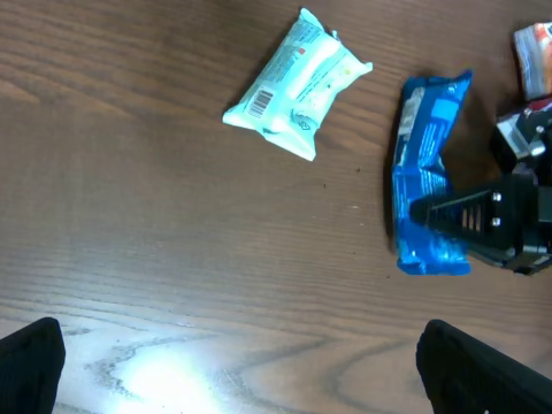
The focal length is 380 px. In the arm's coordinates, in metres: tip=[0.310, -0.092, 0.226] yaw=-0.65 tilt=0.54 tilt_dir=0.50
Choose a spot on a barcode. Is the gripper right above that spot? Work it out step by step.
Barcode: pixel (265, 96)
Spot straight below the gripper: (174, 254)
Error right in the picture ≈ 0.071 m
Error up in the picture ≈ 0.134 m
Picture right, in the arm's axes = (cos(yaw), sin(yaw)) = (cos(-0.65), sin(-0.65)) = (0.796, -0.605)
Picture up, in the arm's axes = (-sin(yaw), cos(yaw)) = (0.605, 0.796)
Move = error right × picture right + error up × picture up = 0.071 × (0.796, -0.605) + 0.134 × (0.605, 0.796) = (0.138, 0.064) m
Target = tip + move = (0.310, -0.092) + (0.138, 0.064) = (0.448, -0.028) m
Length of the move = √(0.138² + 0.064²) = 0.152 m
Lined up (within 0.02 m)? 0.152 ≥ 0.02, so no
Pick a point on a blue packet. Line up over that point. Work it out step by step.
Blue packet: pixel (431, 253)
Spot straight below the gripper: (174, 254)
Error right in the picture ≈ 0.226 m
Error up in the picture ≈ 0.001 m
Picture right, in the arm's axes = (cos(yaw), sin(yaw)) = (cos(-0.65), sin(-0.65)) = (0.796, -0.605)
Picture up, in the arm's axes = (-sin(yaw), cos(yaw)) = (0.605, 0.796)
Move = error right × picture right + error up × picture up = 0.226 × (0.796, -0.605) + 0.001 × (0.605, 0.796) = (0.181, -0.136) m
Target = tip + move = (0.310, -0.092) + (0.181, -0.136) = (0.491, -0.228) m
Length of the move = √(0.181² + (-0.136)²) = 0.226 m
Lined up before moving (within 0.02 m)? 0.226 ≥ 0.02, so no
